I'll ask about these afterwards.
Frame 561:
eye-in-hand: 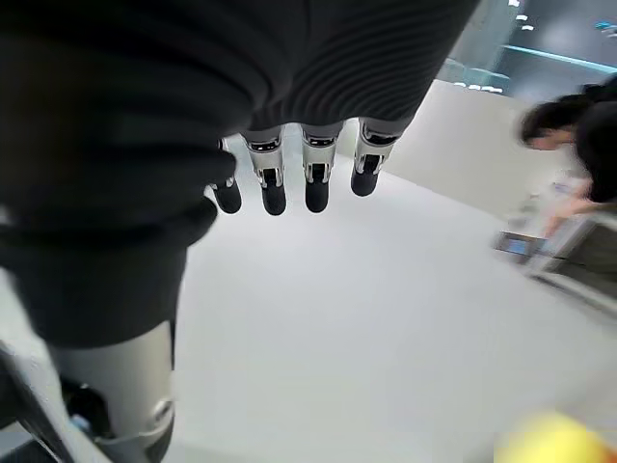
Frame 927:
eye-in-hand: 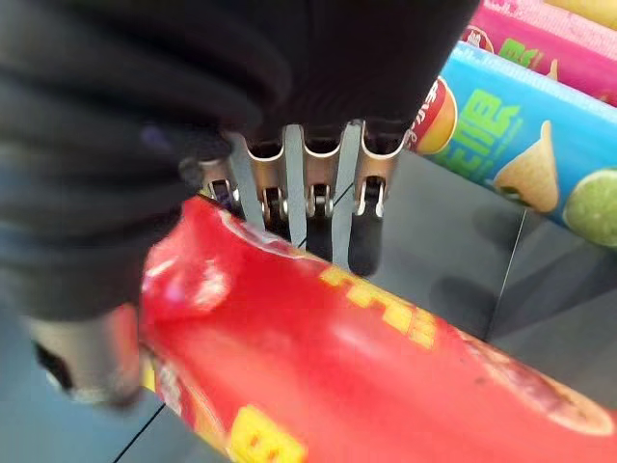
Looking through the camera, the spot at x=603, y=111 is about 15.8 cm away.
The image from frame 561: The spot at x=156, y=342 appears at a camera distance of 6.5 cm.
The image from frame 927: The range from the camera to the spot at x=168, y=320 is 8.7 cm.
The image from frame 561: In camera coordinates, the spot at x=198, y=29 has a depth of 4.7 cm.
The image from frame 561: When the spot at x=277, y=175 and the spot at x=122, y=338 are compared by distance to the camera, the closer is the spot at x=122, y=338.
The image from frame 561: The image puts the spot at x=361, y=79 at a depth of 7.2 cm.
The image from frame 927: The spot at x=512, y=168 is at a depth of 18.0 cm.
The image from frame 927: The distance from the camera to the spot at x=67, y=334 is 6.8 cm.
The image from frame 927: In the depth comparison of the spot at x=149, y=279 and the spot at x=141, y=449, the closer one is the spot at x=149, y=279.
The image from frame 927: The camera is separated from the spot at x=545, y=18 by 23.1 cm.
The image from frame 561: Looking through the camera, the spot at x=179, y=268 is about 7.0 cm away.
